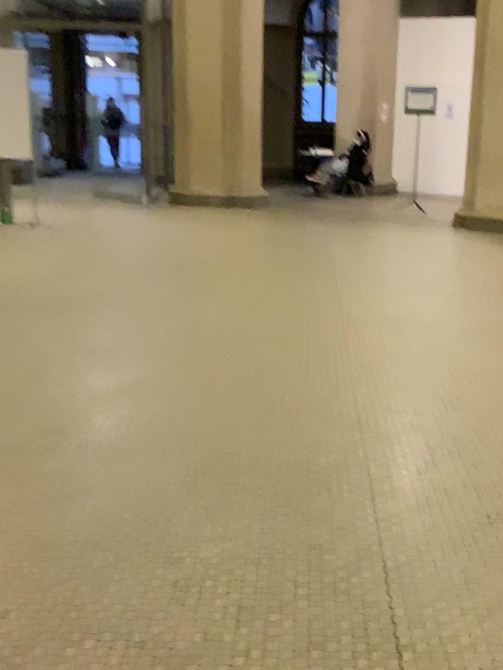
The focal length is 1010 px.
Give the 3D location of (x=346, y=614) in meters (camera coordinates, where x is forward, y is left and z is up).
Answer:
(2.77, -0.26, -0.78)

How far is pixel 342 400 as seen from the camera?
4.74 meters

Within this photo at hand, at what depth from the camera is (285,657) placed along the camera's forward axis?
100 inches

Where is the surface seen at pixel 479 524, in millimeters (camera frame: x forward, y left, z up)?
(3388, -780, -649)

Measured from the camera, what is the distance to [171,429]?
4.34 m

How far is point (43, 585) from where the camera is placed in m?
2.94

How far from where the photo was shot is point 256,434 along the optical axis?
428cm

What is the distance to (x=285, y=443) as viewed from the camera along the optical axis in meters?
4.18

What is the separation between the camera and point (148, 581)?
2.97 m

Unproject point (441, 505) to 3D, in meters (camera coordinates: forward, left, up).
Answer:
(3.55, -0.68, -0.61)

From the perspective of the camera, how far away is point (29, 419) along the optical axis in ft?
14.6

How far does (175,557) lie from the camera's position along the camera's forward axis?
3133mm
